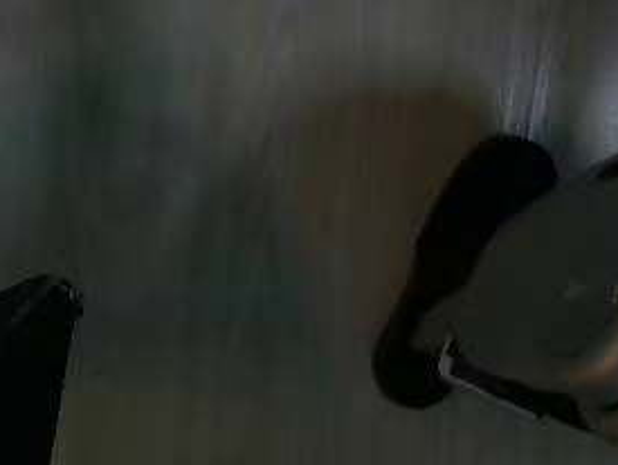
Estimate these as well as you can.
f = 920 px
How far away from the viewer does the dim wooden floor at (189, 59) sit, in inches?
23.0 inches
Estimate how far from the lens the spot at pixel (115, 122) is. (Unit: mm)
593 millimetres
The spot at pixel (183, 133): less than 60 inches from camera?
Yes
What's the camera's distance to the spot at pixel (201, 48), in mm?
582 millimetres
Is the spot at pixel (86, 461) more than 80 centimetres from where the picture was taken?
No
